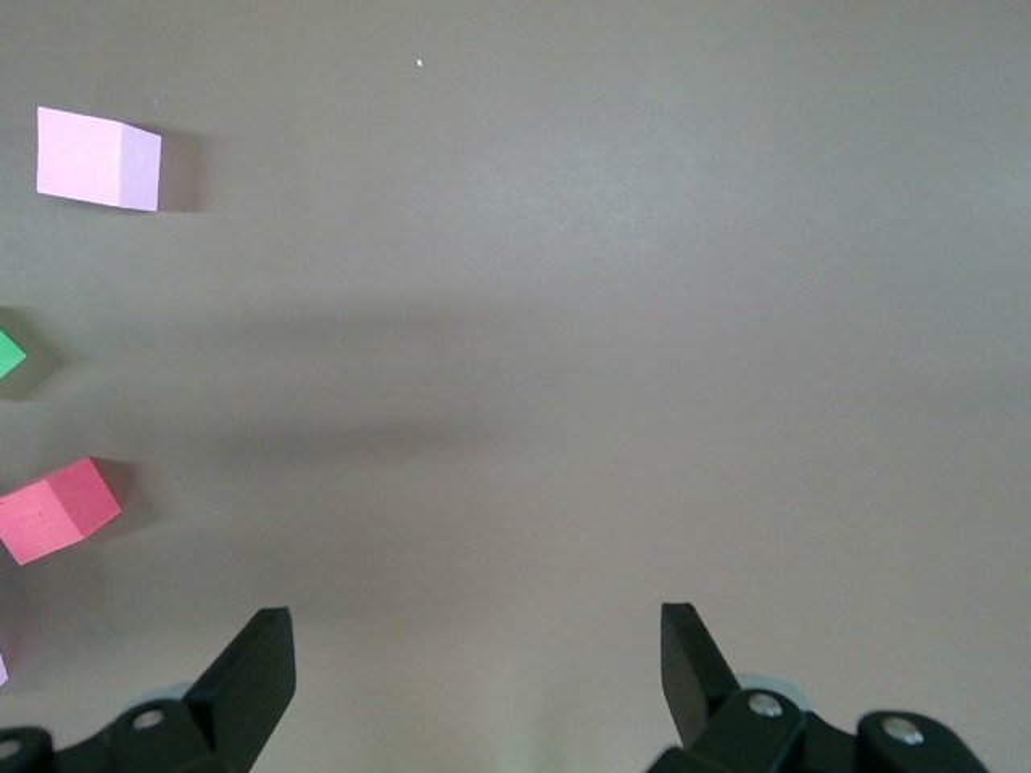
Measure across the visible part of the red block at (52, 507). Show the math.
Actual span ≈ 6.1 cm
Opposite edges: (38, 479), (71, 544)
Apparent span = sqrt((71 - 38)^2 + (544 - 479)^2) = 73 px
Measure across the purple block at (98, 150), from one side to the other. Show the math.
Actual span ≈ 6.1 cm
Opposite edges: (89, 200), (104, 119)
Apparent span = sqrt((104 - 89)^2 + (200 - 119)^2) = 82 px
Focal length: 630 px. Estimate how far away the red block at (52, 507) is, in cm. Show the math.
Depth = focal length * actual span / apparent span = 630 * 6.1 / 73 = 52.6 cm
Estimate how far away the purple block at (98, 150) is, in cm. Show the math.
Depth = focal length * actual span / apparent span = 630 * 6.1 / 82 = 46.9 cm
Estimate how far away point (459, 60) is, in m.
0.519
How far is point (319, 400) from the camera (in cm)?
57.3
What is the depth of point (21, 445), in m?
0.568
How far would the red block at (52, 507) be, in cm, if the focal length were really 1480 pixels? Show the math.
Depth = focal length * actual span / apparent span = 1480 * 6.1 / 73 = 123.7 cm
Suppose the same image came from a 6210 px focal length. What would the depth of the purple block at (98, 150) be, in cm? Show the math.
Depth = focal length * actual span / apparent span = 6210 * 6.1 / 82 = 462.0 cm
